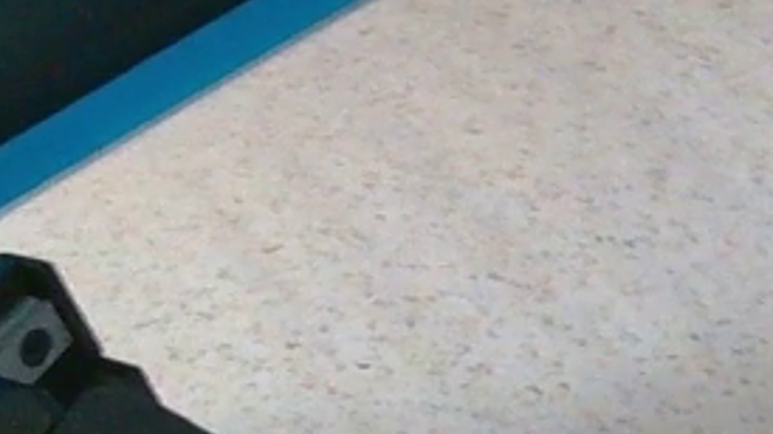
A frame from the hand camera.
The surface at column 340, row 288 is 0.0 cm above the tabletop.
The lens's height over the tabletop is 33.3 cm.
